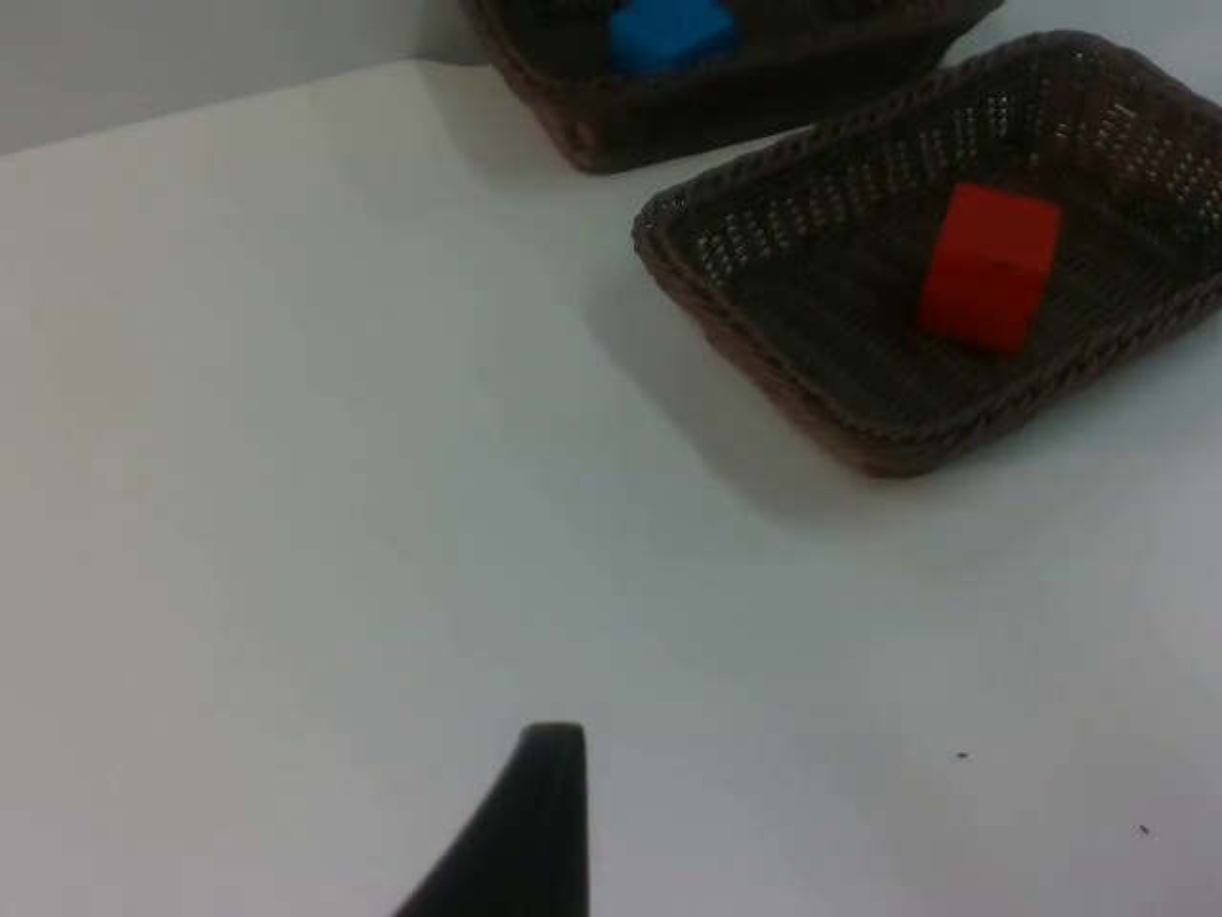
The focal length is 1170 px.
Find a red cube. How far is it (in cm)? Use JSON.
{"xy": [988, 268], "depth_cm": 51.1}
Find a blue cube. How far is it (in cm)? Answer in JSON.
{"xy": [669, 29], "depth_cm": 63.2}
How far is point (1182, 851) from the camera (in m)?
0.404
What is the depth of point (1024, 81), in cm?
61.8
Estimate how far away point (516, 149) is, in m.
0.681
